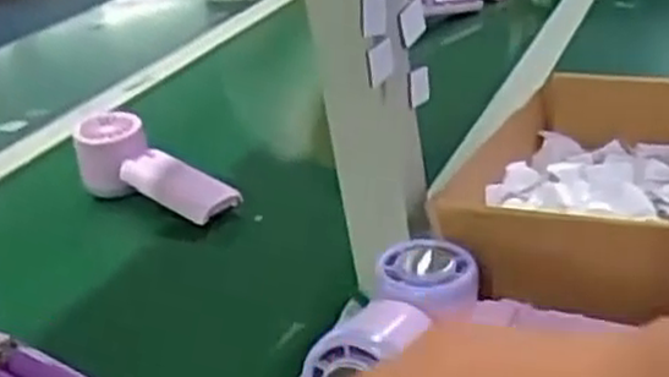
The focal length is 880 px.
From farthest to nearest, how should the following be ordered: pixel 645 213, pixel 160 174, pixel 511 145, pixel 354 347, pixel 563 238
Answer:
pixel 160 174
pixel 511 145
pixel 645 213
pixel 563 238
pixel 354 347

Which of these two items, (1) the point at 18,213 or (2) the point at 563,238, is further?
(1) the point at 18,213

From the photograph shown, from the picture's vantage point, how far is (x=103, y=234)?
737 millimetres

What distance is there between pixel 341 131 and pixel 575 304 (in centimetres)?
17.0

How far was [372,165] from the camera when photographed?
0.547m

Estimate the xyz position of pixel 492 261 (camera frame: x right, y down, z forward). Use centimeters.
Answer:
(8.8, 4.1, 48.6)

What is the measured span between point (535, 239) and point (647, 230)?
64 mm

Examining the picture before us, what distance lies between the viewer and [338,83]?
506mm

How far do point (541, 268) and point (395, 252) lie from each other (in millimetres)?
80

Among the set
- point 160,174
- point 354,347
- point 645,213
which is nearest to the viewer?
point 354,347

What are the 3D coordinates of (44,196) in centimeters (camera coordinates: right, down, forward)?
(-23.8, 0.6, 77.8)

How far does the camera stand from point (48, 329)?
2.329 feet

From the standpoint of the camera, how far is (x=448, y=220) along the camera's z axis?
49.2 cm

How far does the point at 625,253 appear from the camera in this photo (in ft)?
1.435

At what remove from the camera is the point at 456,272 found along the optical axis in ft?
1.524

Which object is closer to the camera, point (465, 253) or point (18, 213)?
point (465, 253)

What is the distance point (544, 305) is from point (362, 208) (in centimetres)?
14.2

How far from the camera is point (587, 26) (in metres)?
0.994

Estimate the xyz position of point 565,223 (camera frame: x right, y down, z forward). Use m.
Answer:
(0.122, 0.019, 0.457)

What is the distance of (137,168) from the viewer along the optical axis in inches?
28.65

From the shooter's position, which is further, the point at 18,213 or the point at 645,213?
the point at 18,213

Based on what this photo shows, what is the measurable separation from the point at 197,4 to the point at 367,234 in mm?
904

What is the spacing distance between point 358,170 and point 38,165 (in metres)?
0.365
